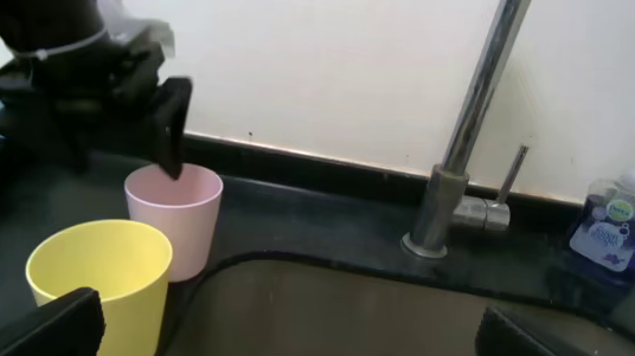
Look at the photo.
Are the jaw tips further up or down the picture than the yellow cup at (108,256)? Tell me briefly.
The jaw tips are further down in the picture.
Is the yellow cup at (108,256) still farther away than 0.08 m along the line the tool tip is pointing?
yep
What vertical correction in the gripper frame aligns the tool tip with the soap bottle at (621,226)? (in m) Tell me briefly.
Go 0.146 m down.
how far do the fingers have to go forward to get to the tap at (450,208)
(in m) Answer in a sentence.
Along the gripper's pointing direction, the tap at (450,208) lies ahead of the fingertips by 0.259 m.
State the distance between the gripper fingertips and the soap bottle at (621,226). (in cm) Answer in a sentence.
The gap between the jaw tips and the soap bottle at (621,226) is about 44.2 cm.
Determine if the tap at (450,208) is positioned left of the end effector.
nope
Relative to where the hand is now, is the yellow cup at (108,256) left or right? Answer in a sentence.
With the gripper as reference, the yellow cup at (108,256) sits to the left.
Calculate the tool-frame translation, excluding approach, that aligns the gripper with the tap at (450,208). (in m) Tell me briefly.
It's 0.155 m right and 0.129 m down.
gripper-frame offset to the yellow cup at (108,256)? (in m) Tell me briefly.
It's 0.126 m left, 0.092 m down and 0.135 m forward.
